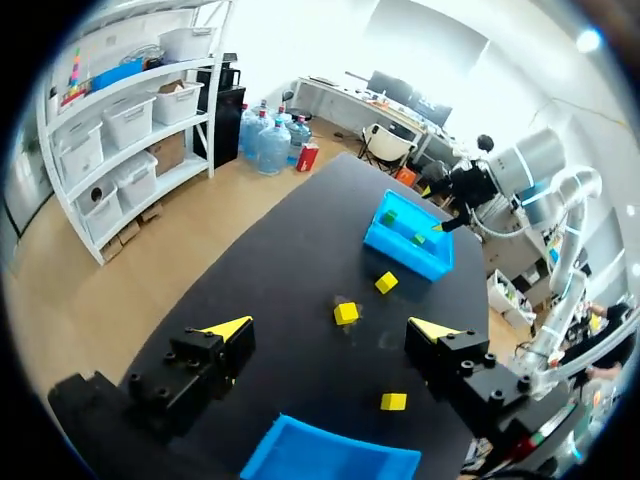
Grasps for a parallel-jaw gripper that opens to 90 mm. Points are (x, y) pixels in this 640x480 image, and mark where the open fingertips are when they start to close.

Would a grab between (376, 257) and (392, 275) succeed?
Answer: No

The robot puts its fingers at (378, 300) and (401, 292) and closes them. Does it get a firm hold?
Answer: No

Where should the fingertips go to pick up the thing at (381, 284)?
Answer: [[374, 276], [392, 294]]

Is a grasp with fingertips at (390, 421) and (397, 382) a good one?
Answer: Yes

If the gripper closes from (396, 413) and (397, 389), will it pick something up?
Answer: Yes

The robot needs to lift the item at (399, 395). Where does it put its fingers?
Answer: [[372, 414], [404, 387]]

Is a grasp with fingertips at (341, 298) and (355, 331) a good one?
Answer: Yes

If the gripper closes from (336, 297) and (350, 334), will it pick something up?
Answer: Yes

